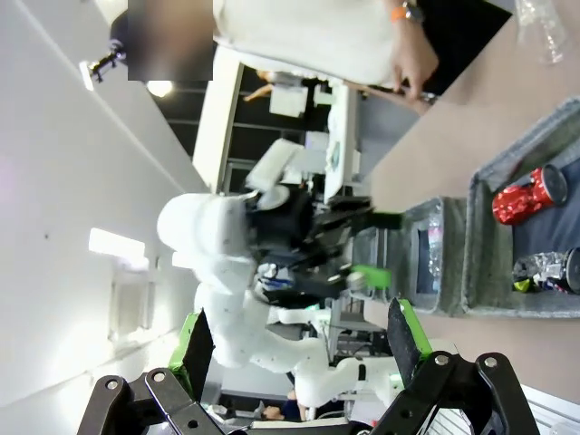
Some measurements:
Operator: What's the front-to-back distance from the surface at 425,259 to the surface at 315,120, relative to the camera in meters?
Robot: 5.466
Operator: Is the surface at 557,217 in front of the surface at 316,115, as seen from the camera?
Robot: Yes
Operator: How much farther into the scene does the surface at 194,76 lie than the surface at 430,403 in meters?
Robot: 0.534
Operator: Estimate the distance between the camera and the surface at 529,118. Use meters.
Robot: 0.397
